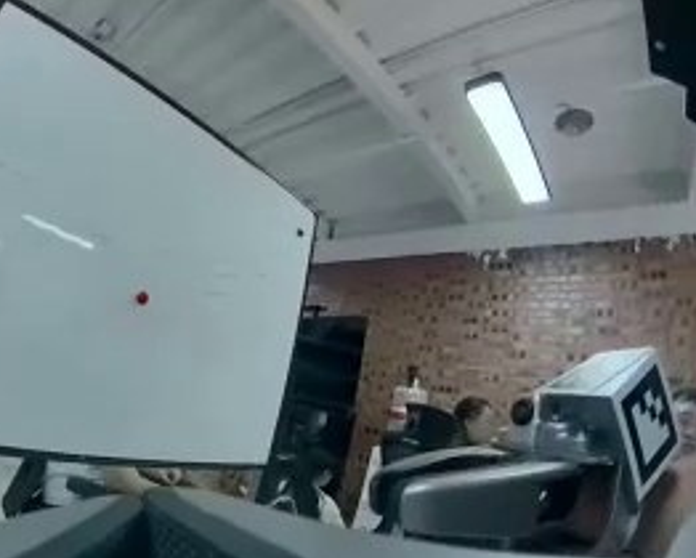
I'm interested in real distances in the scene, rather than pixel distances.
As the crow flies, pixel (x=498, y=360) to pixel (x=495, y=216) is 4.1 feet.
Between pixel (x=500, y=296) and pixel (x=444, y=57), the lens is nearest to pixel (x=444, y=57).
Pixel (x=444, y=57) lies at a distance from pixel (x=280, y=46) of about 3.2 feet.
